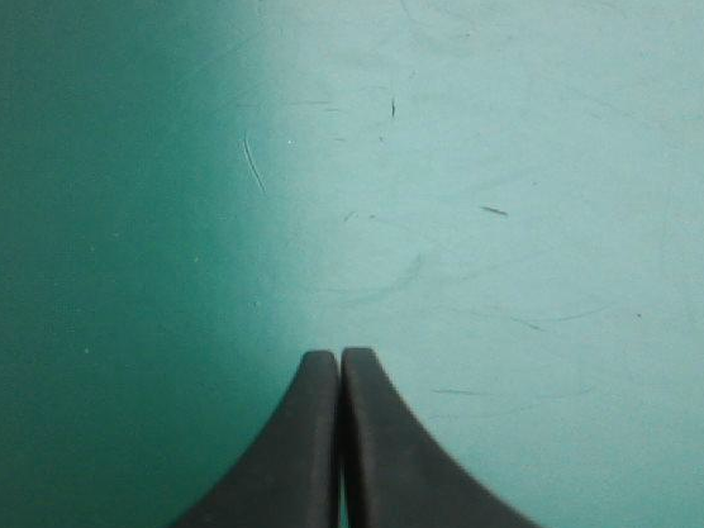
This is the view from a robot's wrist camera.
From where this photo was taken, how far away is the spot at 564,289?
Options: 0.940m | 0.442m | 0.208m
0.208m
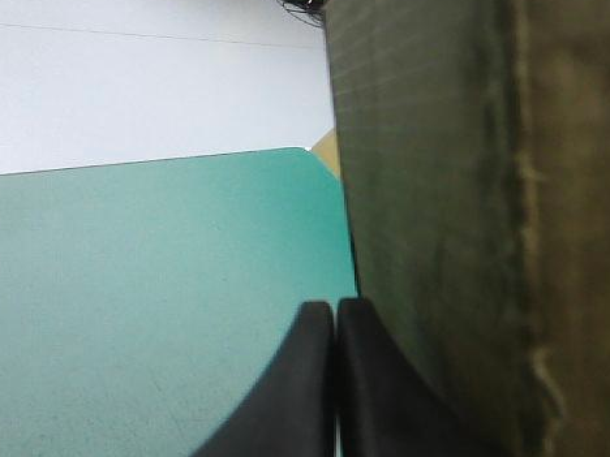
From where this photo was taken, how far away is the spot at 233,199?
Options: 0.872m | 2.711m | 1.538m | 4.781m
0.872m
